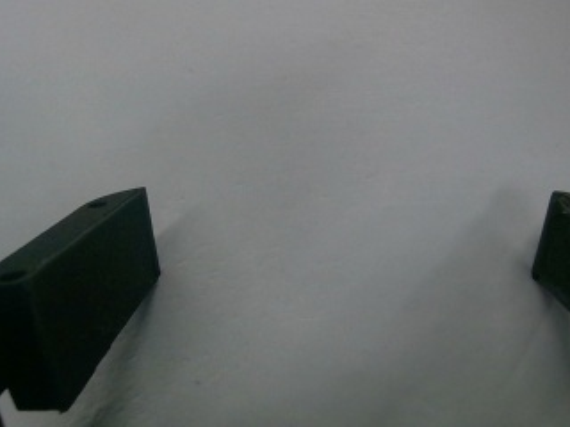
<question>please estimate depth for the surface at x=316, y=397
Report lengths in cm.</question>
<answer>About 8.5 cm</answer>
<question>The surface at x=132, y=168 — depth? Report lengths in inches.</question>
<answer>About 4.4 in</answer>
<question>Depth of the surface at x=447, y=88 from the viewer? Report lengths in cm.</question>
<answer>About 11.7 cm</answer>
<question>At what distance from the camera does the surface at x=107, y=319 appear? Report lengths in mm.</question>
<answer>About 72 mm</answer>
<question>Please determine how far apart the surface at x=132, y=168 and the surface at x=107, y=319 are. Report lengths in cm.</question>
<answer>About 5.2 cm</answer>
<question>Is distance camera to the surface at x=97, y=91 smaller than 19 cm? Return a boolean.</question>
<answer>True</answer>
